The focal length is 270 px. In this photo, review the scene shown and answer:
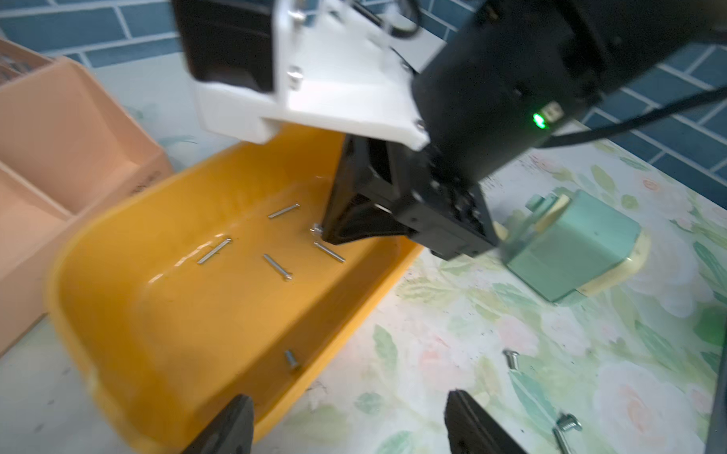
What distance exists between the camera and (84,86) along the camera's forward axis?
20.4cm

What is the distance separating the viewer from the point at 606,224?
22.1 cm

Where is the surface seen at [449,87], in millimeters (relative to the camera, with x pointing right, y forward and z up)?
(32, 104, 48)

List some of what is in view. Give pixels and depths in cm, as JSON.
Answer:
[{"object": "pale green case", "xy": [572, 244], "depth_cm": 22.6}]

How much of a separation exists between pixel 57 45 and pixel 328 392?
513 millimetres

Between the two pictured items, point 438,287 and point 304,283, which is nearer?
point 304,283

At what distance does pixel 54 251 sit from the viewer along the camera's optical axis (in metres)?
0.17

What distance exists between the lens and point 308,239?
0.25 meters

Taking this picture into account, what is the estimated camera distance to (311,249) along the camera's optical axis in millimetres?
248

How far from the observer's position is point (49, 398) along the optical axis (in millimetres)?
157

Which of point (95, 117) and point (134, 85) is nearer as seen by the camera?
point (95, 117)

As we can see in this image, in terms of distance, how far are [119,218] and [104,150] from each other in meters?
0.12

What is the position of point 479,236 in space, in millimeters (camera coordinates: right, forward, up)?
(50, 117, -4)

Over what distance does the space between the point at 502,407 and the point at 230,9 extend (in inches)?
10.63

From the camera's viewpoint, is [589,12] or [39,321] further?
[39,321]

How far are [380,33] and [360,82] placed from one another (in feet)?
0.07

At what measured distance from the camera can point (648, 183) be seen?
43.5cm

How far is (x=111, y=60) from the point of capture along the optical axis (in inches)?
14.95
